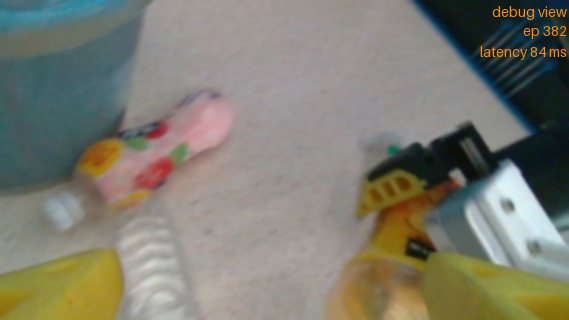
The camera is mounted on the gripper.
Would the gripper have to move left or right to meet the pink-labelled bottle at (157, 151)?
left
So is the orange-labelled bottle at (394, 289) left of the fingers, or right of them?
right
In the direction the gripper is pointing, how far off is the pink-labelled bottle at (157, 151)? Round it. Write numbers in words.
twenty-three centimetres
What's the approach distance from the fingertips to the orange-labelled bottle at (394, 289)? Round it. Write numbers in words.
seven centimetres
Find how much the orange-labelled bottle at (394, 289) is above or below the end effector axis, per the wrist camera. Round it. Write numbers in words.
down by nine centimetres
